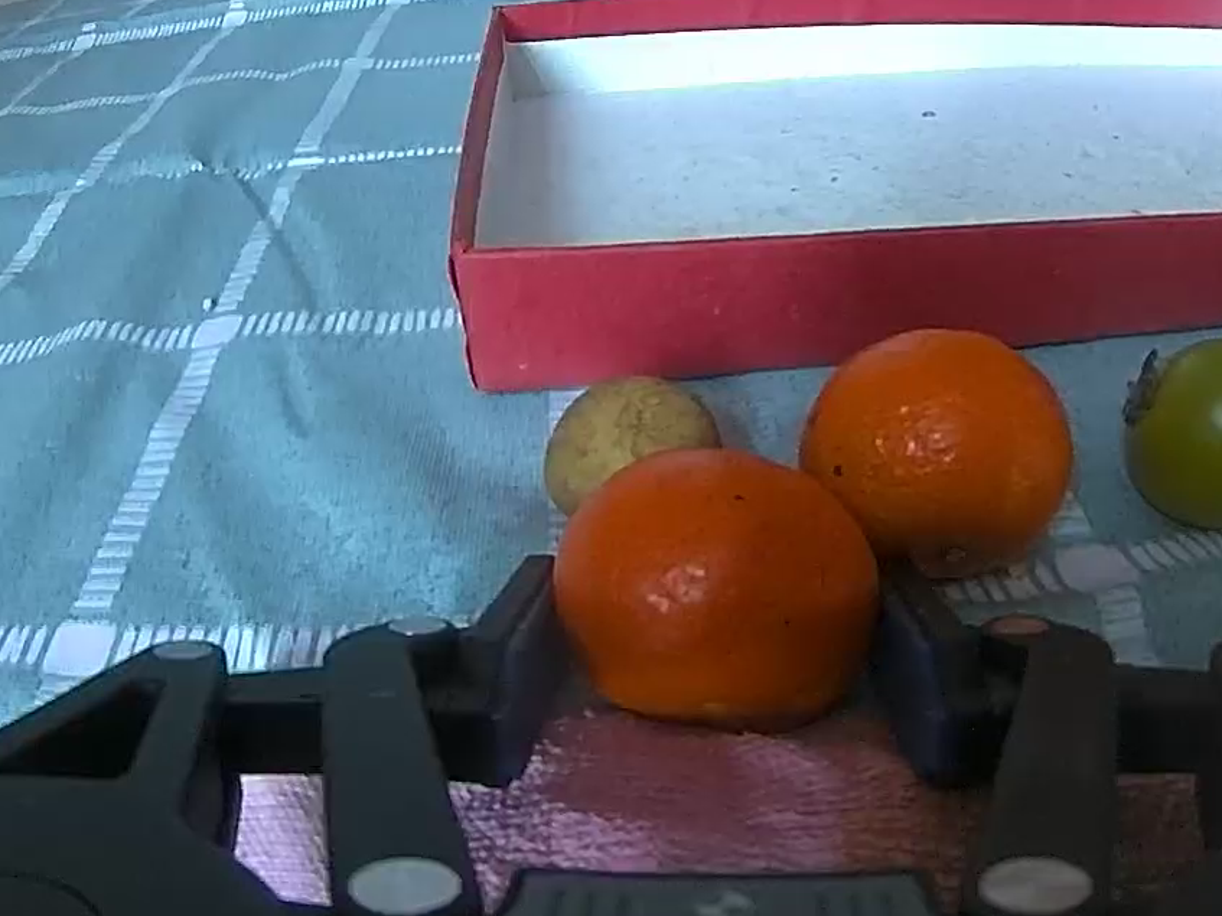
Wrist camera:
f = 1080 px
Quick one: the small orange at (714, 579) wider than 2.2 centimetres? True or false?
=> True
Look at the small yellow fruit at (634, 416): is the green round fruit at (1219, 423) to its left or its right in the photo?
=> right
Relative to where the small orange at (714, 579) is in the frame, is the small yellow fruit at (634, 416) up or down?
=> up
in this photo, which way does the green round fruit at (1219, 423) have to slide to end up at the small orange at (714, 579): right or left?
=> left
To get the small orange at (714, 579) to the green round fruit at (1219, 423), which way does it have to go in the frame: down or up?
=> up
